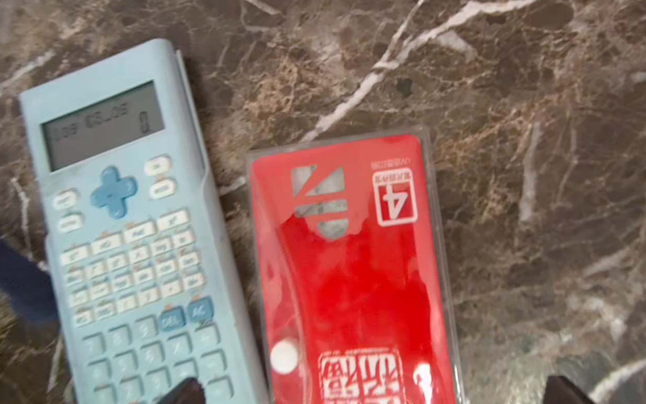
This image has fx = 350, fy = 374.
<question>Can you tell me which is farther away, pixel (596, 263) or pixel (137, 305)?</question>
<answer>Pixel (137, 305)</answer>
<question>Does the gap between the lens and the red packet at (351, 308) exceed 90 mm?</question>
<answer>Yes</answer>
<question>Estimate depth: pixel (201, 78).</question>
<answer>Roughly 183 mm</answer>
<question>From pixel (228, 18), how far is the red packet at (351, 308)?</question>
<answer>Roughly 145 mm</answer>
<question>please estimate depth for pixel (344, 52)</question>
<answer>Roughly 165 mm</answer>
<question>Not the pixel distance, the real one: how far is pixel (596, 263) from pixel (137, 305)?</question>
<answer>Roughly 204 mm</answer>
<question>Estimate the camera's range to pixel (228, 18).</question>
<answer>Roughly 179 mm</answer>
